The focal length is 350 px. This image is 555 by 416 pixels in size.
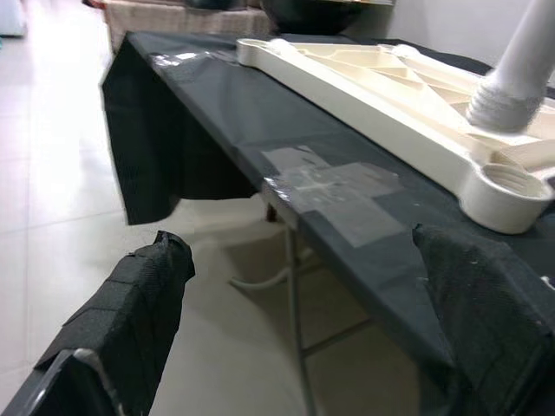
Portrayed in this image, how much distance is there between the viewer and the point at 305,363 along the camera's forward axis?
0.827 m

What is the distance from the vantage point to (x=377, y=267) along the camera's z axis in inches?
9.35

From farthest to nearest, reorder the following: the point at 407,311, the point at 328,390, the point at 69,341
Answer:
the point at 328,390
the point at 407,311
the point at 69,341

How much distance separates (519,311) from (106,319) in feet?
0.249

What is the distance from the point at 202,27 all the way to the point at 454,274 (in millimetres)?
1337

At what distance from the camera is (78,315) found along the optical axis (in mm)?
68

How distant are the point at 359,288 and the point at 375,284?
0.011 meters

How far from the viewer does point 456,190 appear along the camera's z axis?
0.329m

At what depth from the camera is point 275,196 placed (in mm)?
307

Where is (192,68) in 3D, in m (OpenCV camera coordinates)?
(-0.142, -0.224, 0.560)

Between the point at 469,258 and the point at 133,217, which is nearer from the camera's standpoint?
the point at 469,258

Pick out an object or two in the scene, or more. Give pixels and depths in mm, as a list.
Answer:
- socket (507, 186): 297 mm

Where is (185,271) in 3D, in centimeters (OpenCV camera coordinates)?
(-2.7, 1.8, 10.0)

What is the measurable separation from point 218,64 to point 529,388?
0.626 meters

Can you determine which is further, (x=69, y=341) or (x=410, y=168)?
(x=410, y=168)

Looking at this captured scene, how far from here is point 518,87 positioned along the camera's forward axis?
0.914 feet

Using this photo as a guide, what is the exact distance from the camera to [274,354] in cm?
91.0

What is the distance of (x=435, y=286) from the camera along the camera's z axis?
92 millimetres
